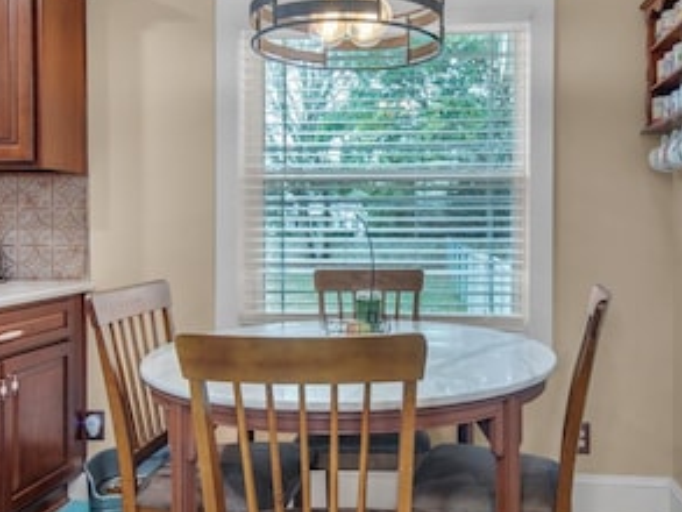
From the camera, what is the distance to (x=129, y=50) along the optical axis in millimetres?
3125

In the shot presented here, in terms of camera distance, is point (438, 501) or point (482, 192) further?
point (482, 192)

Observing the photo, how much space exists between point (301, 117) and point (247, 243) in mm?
572

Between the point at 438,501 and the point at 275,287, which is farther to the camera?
the point at 275,287

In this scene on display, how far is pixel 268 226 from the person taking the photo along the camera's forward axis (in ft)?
10.1

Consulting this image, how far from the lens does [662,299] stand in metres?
2.78

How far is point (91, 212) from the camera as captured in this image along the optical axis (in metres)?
3.18

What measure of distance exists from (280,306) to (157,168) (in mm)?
784

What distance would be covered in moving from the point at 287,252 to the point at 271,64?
78cm

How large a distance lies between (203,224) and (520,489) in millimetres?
1795

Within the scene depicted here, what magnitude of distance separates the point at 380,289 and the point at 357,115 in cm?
74

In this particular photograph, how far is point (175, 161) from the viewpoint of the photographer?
10.2ft

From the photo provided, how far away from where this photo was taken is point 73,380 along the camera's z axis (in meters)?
3.09

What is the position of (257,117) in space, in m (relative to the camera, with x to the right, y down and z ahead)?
(-0.34, -0.58, 3.04)

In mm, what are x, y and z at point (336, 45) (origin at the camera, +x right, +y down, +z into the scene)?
(-9, -641, 2189)

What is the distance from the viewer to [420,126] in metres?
2.91

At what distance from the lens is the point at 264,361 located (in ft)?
4.31

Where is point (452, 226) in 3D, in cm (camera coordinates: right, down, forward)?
(46, -12, 293)

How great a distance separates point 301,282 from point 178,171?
71 cm

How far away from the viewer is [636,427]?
111 inches

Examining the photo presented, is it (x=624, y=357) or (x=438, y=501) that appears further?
(x=624, y=357)
